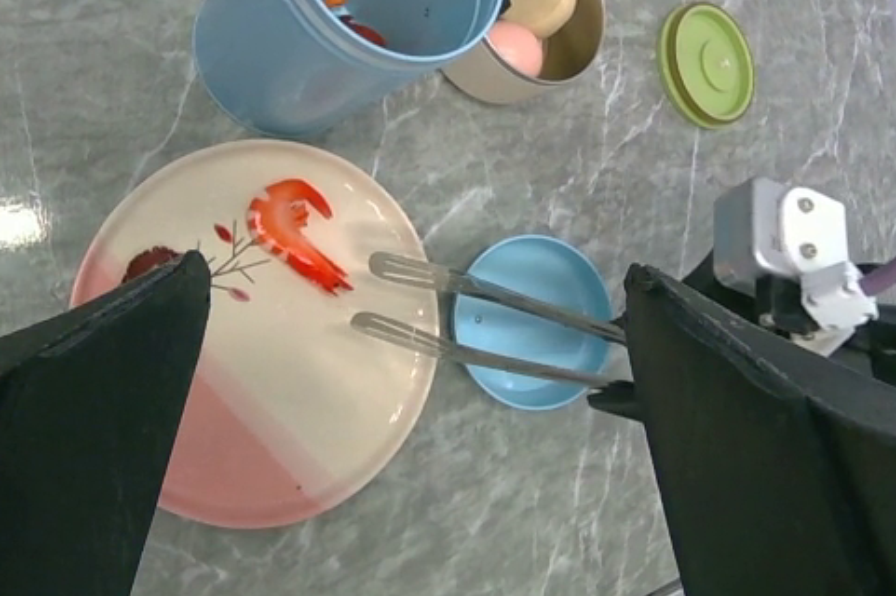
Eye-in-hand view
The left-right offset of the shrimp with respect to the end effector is 80 mm to the left.
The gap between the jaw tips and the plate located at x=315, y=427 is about 295 mm.
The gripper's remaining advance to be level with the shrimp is 166 mm.
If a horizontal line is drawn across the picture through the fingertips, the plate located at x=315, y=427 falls below it.
